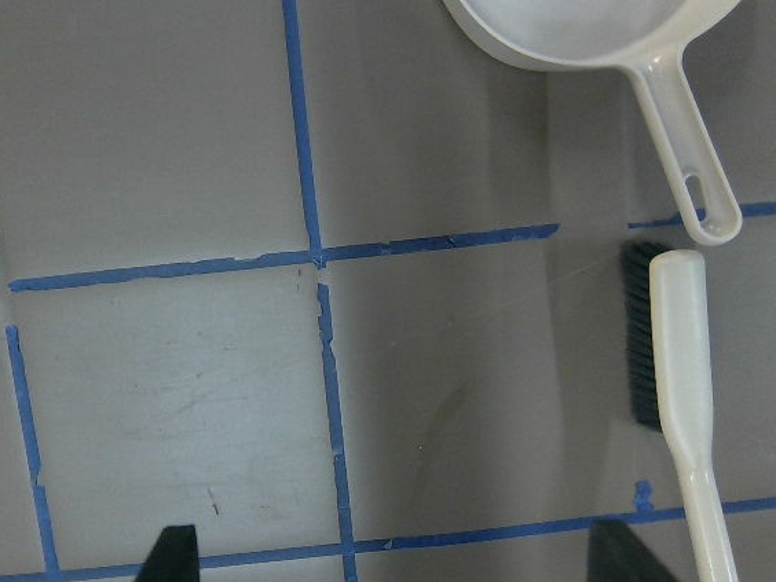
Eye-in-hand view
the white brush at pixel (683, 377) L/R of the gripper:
right
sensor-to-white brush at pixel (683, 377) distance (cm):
44.6
